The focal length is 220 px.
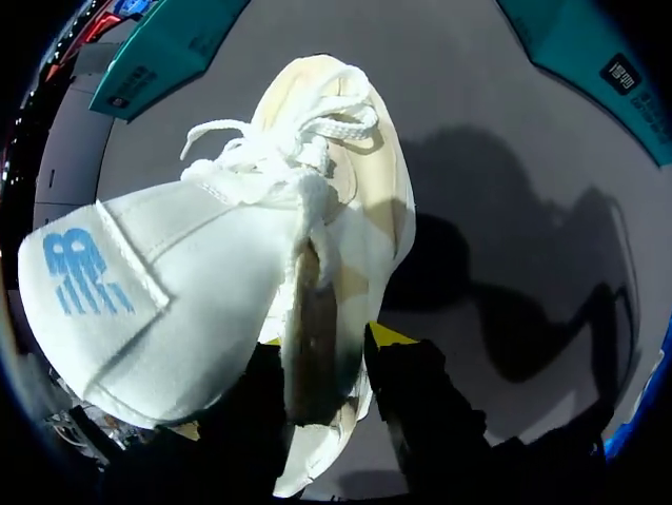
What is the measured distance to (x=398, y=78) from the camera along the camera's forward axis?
13.7 centimetres

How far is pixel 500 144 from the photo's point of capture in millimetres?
119

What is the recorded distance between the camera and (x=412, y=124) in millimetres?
139

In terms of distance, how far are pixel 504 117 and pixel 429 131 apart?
7.1 centimetres

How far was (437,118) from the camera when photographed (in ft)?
0.43

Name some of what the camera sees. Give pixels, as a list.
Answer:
- pulled-out tongue (124,306)
- shoe (314,191)

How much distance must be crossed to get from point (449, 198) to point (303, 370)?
0.447ft

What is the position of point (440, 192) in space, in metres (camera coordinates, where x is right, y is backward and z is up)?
(0.072, -0.138, 0.041)

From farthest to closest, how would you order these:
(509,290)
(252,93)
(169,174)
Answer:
(169,174)
(252,93)
(509,290)

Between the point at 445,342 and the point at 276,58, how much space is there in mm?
314

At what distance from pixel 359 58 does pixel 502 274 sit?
21.6 centimetres

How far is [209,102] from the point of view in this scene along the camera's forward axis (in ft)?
0.65

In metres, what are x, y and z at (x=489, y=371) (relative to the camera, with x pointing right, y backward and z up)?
(0.125, -0.132, -0.100)

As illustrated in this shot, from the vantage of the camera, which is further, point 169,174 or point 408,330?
point 169,174

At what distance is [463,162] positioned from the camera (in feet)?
0.43

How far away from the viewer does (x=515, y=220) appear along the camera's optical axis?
0.12m

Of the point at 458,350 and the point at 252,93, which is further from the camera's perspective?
the point at 252,93

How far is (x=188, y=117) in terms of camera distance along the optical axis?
211 mm
